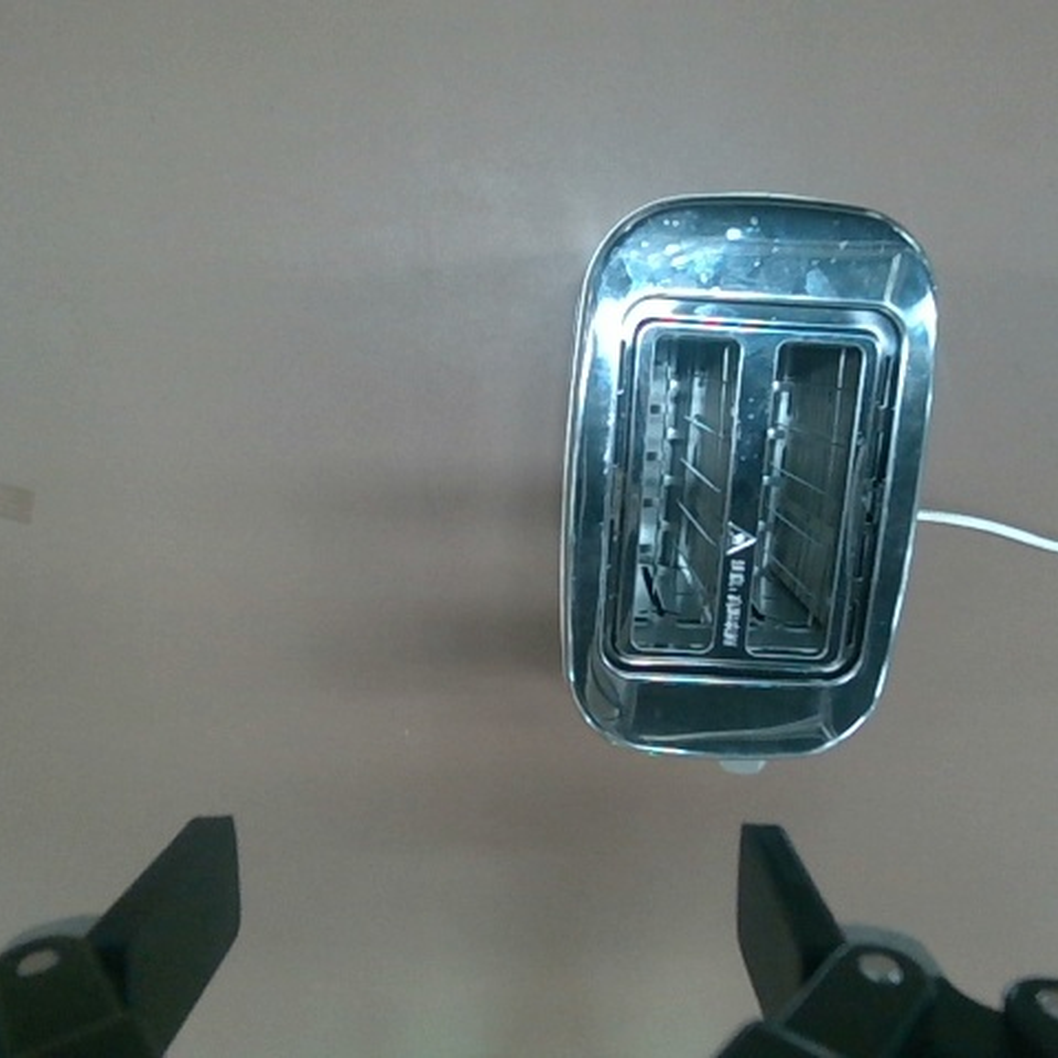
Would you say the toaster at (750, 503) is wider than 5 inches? Yes.
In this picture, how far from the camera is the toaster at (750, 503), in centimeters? 37.4 centimeters.
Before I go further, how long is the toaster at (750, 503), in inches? 9.7 inches.
